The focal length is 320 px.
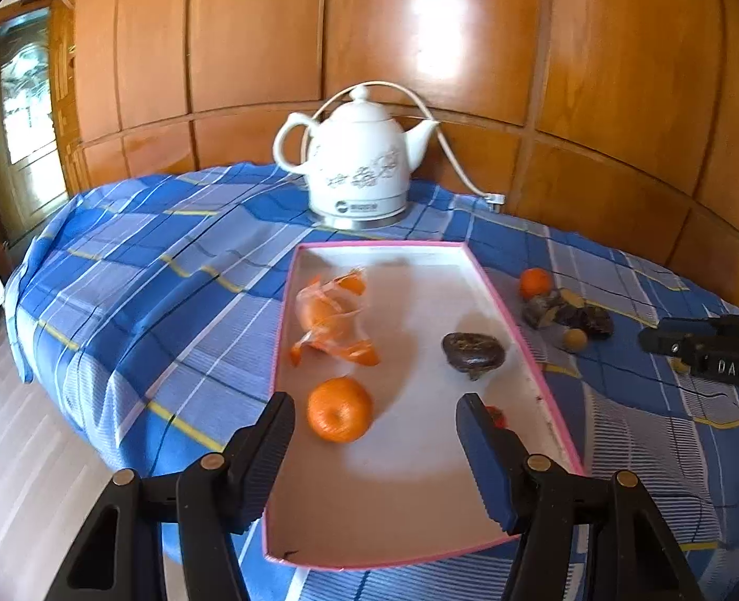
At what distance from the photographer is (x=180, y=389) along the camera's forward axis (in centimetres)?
22.0

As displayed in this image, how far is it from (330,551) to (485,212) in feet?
1.731

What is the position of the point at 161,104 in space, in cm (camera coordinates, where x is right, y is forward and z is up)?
(-56.2, 61.7, 53.6)

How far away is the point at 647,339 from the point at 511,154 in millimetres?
432

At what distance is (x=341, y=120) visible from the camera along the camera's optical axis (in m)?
0.380

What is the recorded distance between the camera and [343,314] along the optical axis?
231mm

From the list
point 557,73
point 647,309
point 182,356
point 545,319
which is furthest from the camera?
point 557,73

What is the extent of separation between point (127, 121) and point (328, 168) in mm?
847

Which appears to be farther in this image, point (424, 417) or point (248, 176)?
point (248, 176)

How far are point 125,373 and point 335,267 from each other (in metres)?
0.241

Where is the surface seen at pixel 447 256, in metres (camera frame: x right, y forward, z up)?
(0.089, 0.359, 0.051)

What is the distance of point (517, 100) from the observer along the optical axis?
425 mm

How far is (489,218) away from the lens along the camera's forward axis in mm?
492

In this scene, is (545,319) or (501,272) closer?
(545,319)

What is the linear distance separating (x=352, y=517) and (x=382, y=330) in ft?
0.529

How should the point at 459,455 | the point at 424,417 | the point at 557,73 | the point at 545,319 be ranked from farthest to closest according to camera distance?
the point at 557,73, the point at 545,319, the point at 424,417, the point at 459,455

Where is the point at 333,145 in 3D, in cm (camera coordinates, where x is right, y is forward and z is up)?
(-4.8, 38.5, 20.3)

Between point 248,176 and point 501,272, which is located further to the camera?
point 248,176

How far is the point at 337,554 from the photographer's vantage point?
0.138 meters

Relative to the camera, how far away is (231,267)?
1.146ft

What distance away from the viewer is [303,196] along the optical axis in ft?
1.676

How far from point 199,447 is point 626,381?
387 mm

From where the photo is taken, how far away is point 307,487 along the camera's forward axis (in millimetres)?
170
